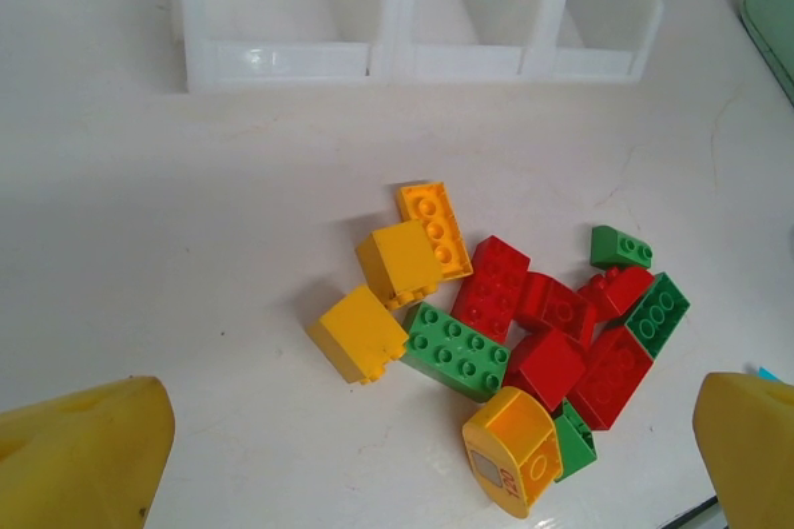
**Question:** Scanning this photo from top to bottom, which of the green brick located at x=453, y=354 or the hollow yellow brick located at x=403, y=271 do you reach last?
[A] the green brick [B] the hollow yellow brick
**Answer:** A

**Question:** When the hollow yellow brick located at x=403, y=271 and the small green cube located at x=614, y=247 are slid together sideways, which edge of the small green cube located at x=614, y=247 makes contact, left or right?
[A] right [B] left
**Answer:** B

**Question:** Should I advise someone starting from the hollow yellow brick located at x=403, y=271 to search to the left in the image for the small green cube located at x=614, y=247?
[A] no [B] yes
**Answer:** A

